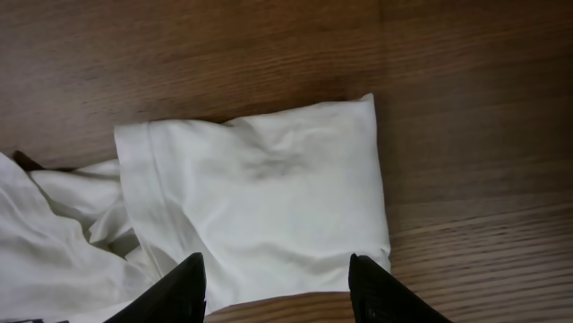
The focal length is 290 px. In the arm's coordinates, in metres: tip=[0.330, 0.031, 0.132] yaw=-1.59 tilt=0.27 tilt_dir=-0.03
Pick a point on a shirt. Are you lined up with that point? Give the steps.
Shirt: pixel (260, 197)
Spot straight below the gripper: (284, 180)
Gap right in the image ≈ -0.018 m
Gap up in the image ≈ -0.013 m
Image right, in the arm's axes = (cos(yaw), sin(yaw)) = (cos(-1.59), sin(-1.59)) = (-0.019, -1.000)
Image up, in the arm's axes = (-sin(yaw), cos(yaw)) = (1.000, -0.019)
Move = gap right × image right + gap up × image up = -0.018 × (-0.019, -1.000) + (-0.013) × (1.000, -0.019) = (-0.013, 0.018) m
Target = tip + move = (0.330, 0.031) + (-0.013, 0.018) = (0.317, 0.049) m
Distance to move = √((-0.013)² + 0.018²) = 0.022 m
Lined up (within 0.02 m)? 0.022 ≥ 0.02, so no
